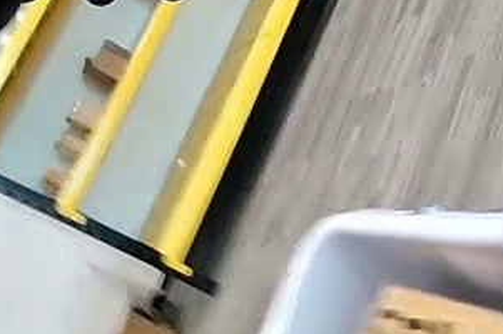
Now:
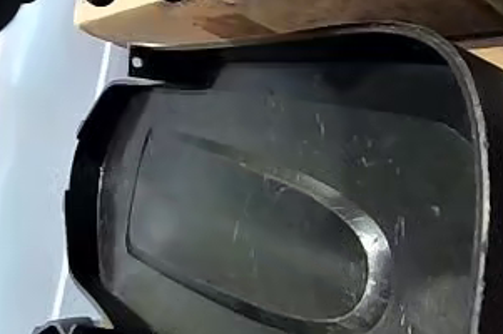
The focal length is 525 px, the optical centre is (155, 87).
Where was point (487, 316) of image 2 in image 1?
out of view
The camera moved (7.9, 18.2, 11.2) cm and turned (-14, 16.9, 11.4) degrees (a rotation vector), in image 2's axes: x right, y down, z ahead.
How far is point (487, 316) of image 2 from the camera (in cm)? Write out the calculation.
In image 1: out of view, so can't triangulate
Depth ≈ 11.3 cm
